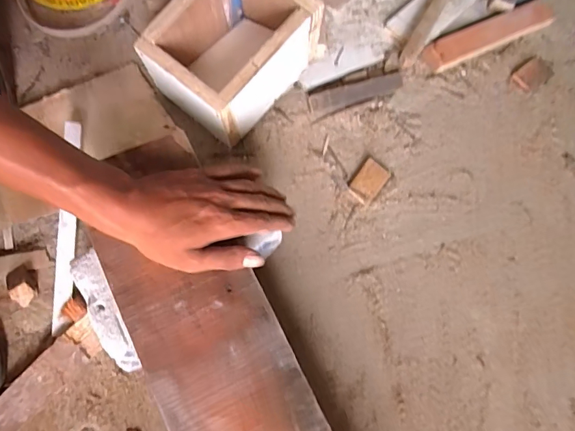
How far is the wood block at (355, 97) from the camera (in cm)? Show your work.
Endpoints: (308, 108), (402, 78)
Actual size: about 12.3 cm
Size in pixels = sqrt((402 - 308)^2 + (108 - 78)^2) = 99 px
Focal length: about 440 px
Distance from the camera = focal length * actual size / size in pixels = 440 * 12.3 / 99 = 54.7 cm
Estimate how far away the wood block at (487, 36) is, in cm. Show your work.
Endpoints: (421, 64), (550, 8)
Actual size: about 18.6 cm
Size in pixels = sqrt((550 - 421)^2 + (64 - 8)^2) = 141 px
Distance from the camera = focal length * actual size / size in pixels = 440 * 18.6 / 141 = 58.0 cm
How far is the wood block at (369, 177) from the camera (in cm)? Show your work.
Endpoints: (381, 163), (356, 198)
Actual size: about 5.1 cm
Size in pixels = sqrt((381 - 356)^2 + (198 - 163)^2) = 43 px
Distance from the camera = focal length * actual size / size in pixels = 440 * 5.1 / 43 = 52.2 cm
